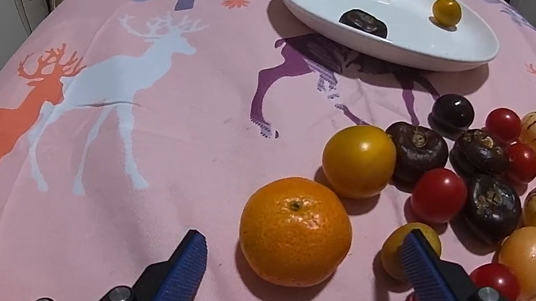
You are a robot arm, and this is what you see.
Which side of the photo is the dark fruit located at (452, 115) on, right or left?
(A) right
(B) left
A
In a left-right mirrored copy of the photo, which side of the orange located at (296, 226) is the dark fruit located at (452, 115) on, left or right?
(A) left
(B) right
A
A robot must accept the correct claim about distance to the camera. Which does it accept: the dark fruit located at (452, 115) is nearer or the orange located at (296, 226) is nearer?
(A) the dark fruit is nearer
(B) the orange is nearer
B
